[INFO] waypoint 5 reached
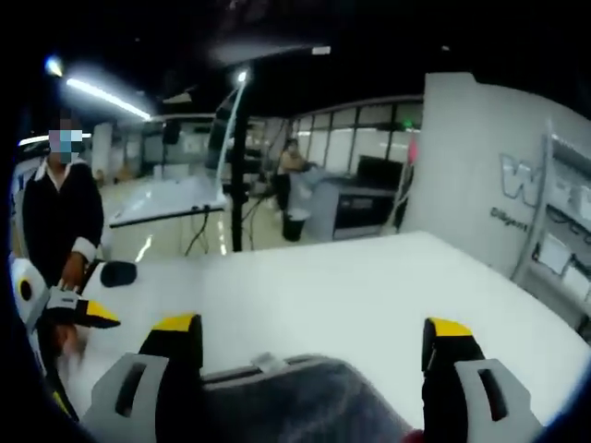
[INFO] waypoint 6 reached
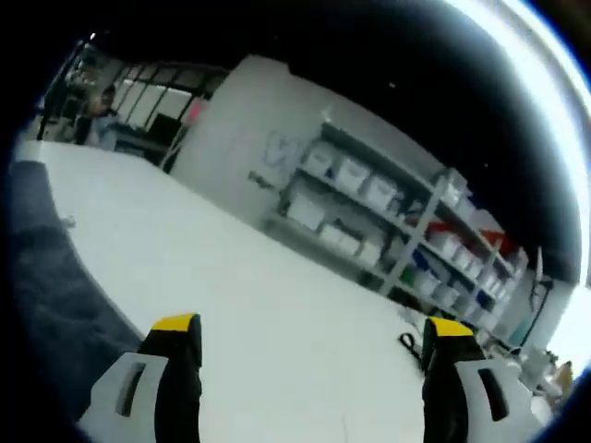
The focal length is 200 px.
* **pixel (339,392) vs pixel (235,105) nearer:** Pixel (339,392)
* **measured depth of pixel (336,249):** 204.1 centimetres
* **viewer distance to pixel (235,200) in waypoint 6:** 247.8 centimetres
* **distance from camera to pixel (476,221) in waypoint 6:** 256.8 centimetres
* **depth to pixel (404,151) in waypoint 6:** 241.1 centimetres
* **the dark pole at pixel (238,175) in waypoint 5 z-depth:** 50.8 centimetres
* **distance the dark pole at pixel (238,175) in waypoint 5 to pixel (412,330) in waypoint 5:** 54.7 centimetres
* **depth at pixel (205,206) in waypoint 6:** 73.7 centimetres
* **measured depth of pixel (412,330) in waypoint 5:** 26.6 centimetres
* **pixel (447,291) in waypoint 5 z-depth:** 37.7 centimetres
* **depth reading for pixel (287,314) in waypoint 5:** 28.6 centimetres
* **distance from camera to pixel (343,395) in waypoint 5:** 15.9 centimetres
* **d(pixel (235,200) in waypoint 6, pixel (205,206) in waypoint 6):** 184.4 centimetres
